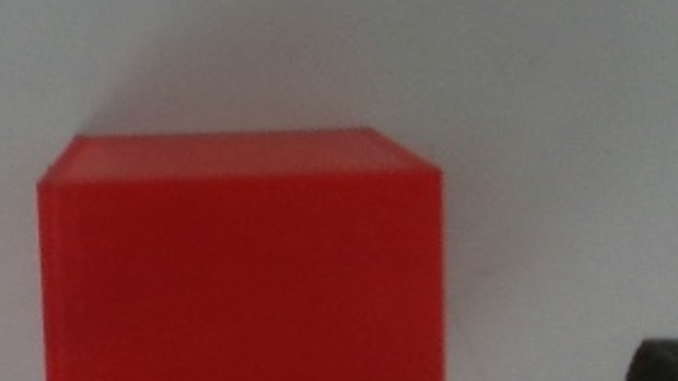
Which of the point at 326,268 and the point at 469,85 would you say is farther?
the point at 469,85

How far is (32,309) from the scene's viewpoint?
17.9cm

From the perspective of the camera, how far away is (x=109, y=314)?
134mm

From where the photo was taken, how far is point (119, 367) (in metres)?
0.136

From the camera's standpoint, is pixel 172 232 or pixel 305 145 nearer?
pixel 172 232

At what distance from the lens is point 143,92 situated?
0.173m

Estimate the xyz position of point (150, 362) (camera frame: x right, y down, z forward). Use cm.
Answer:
(-2.4, 2.2, 13.6)

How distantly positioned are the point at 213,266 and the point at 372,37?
0.058 metres

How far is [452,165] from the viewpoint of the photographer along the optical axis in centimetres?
18.3

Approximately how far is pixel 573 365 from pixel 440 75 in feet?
0.180

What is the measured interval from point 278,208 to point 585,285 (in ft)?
0.247

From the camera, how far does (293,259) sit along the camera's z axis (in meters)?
0.136

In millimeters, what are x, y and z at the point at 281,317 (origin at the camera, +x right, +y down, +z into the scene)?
(-7, 16, 137)

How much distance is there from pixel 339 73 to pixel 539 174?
38mm

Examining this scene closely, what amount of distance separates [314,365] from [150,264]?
24 mm

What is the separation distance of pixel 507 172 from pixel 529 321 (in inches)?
1.03

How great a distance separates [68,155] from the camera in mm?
169

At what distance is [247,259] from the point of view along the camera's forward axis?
0.135 metres

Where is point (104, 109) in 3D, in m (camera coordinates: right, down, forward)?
(-0.037, -0.013, 0.172)

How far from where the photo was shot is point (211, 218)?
13.4cm
